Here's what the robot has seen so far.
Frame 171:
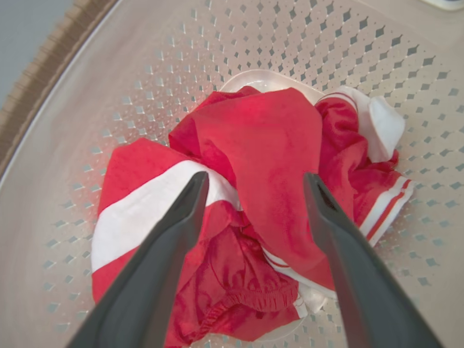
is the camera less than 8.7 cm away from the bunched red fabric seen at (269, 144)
no
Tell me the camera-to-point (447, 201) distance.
14.4 cm
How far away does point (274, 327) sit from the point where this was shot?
21.4 cm
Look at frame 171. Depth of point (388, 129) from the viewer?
17.5 cm
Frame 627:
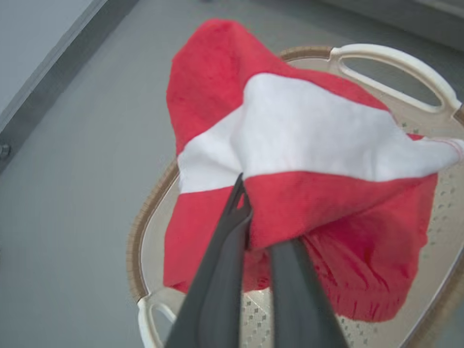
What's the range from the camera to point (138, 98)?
50.7 cm
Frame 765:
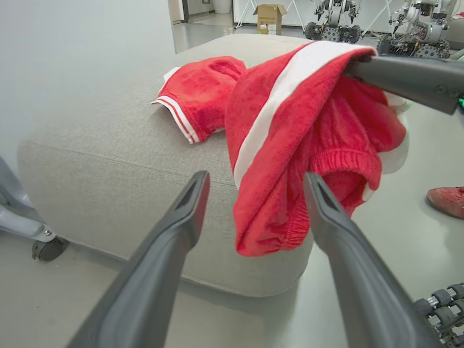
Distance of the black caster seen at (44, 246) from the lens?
58.1 cm
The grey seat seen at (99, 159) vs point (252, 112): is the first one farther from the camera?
yes
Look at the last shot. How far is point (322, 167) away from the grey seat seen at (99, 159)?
34.4 cm
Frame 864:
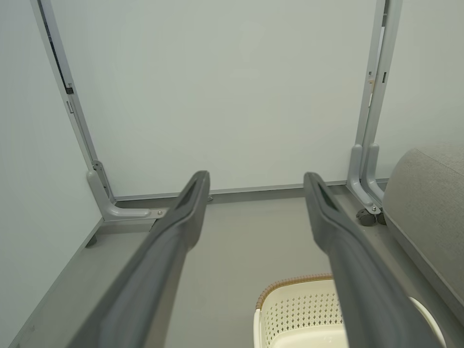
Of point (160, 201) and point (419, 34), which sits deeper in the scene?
point (160, 201)
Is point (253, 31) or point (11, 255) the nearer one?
point (11, 255)
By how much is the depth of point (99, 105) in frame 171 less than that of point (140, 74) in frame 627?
38.6 cm
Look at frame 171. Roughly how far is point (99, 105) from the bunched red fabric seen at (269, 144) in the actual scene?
10.2 cm
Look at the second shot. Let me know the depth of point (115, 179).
47.7 cm
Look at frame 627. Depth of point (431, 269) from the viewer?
18.5 cm
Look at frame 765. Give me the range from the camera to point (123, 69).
93.1 cm
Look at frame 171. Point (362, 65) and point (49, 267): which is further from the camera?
point (362, 65)
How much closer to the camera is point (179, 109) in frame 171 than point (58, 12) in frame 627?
26.7 cm
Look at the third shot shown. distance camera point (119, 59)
91.2 cm
